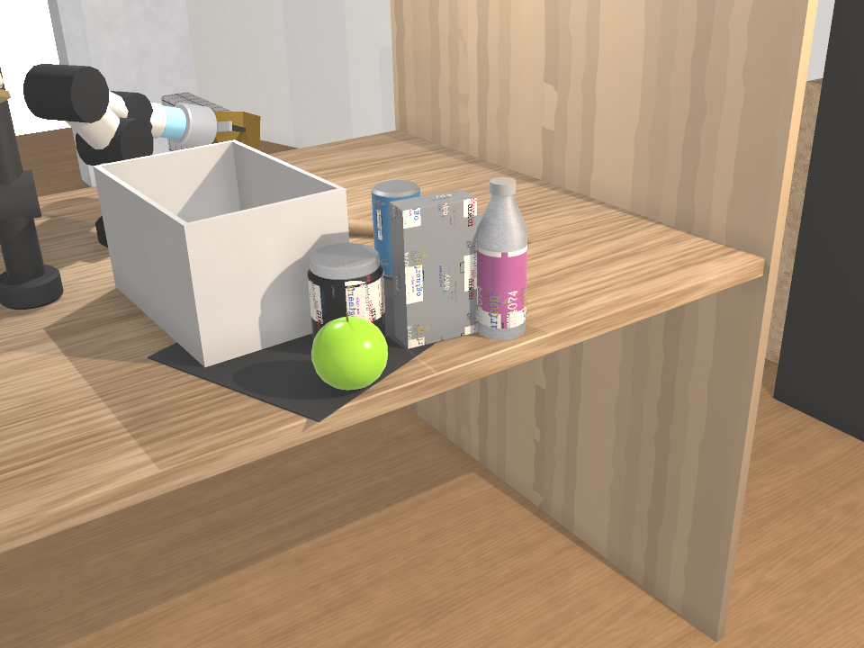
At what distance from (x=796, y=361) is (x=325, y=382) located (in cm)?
162.2

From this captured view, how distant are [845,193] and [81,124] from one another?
157.9cm

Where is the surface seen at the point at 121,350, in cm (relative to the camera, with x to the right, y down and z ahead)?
(-36.9, 3.2, 110.1)

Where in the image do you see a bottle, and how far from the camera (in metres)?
(501, 265), 1.060 metres

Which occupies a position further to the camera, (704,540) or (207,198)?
(704,540)

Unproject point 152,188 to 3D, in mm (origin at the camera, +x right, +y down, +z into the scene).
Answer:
(-377, -183, 1250)

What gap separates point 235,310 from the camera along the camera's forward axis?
3.448 ft

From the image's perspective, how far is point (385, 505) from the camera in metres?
1.990

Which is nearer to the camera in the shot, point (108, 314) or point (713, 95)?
point (108, 314)

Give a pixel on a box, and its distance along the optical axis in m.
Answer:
[434,267], 1.054 m

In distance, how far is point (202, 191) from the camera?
4.247 ft

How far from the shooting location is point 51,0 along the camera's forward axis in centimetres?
385.9

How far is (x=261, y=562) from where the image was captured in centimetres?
183.4

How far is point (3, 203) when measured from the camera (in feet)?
3.799

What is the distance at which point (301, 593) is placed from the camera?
175.0cm

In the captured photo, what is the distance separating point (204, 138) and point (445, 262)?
709mm

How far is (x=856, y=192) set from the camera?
2.010m

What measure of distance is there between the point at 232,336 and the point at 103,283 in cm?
32.9

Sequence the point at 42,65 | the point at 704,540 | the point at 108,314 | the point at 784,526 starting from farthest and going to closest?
the point at 784,526 → the point at 704,540 → the point at 42,65 → the point at 108,314
